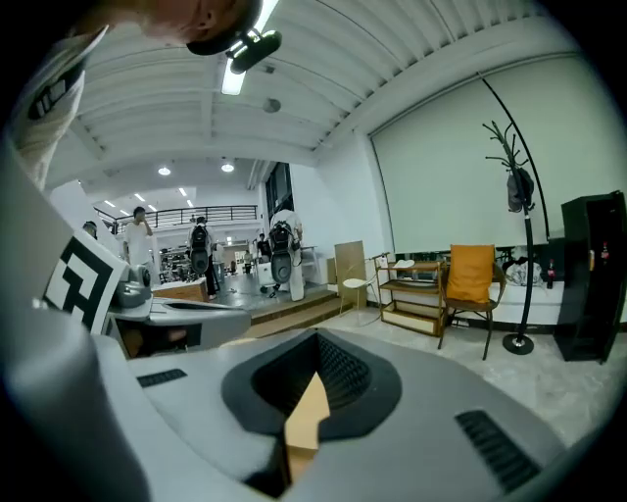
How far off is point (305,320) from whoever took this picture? 175.4 cm
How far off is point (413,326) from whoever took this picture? 124.3 cm
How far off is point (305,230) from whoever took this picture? 336.8 cm
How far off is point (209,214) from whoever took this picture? 548.6 cm
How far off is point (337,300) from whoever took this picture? 231.6 cm
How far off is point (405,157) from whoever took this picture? 150.1 cm
